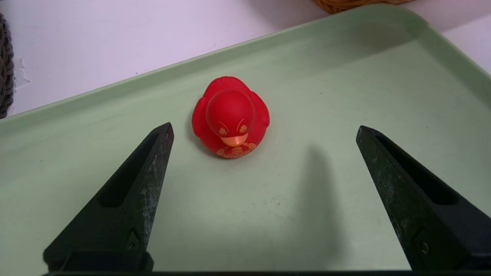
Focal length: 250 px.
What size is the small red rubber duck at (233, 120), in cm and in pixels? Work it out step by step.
Real span ≈ 4.6 cm
Endpoints: (200, 98), (261, 139)
Span in the image = √((261 - 200)² + (139 - 98)²) = 73 px
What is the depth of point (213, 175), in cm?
15.2
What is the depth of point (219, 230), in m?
0.137
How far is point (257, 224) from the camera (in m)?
0.138
